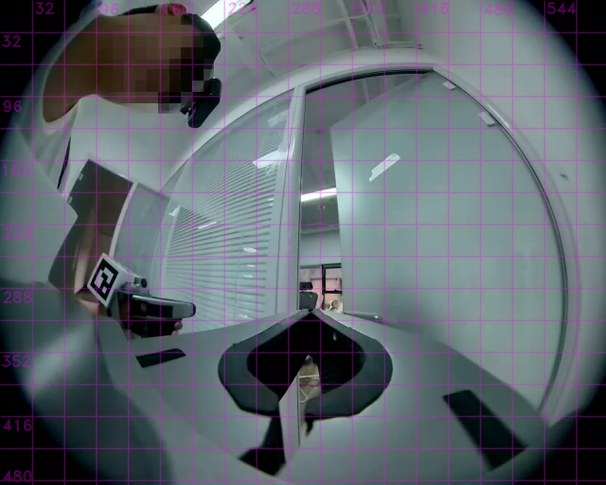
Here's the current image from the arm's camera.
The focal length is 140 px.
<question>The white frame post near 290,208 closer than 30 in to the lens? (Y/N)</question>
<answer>Y</answer>
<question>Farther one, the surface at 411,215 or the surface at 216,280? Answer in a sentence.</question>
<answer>The surface at 216,280, it's more distant.</answer>
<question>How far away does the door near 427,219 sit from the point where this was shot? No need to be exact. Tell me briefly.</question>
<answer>12 in or so.</answer>
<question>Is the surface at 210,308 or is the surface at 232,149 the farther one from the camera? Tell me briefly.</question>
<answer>The surface at 232,149.</answer>
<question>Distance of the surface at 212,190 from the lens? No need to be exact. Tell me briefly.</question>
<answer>Approximately 26 in.</answer>
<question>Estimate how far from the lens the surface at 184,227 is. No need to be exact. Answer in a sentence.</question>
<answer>The surface at 184,227 sits about 28 in away.</answer>
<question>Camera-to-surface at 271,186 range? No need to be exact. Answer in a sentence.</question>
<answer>That's 19 in.</answer>
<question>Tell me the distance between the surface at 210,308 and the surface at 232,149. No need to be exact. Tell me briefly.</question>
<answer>Somewhere around 34 in.</answer>
